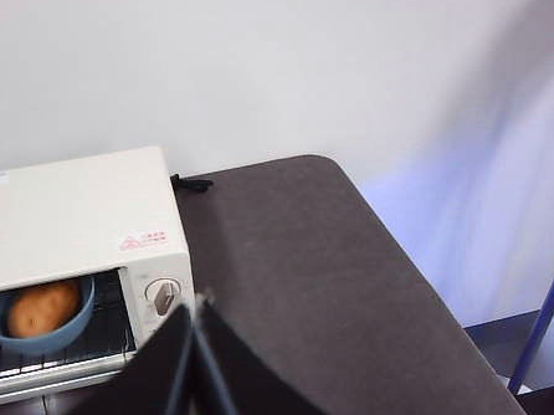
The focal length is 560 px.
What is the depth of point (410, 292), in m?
0.765
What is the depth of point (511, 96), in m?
1.071
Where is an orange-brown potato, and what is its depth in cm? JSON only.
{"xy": [42, 308], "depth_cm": 57.9}
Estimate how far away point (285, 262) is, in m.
0.824
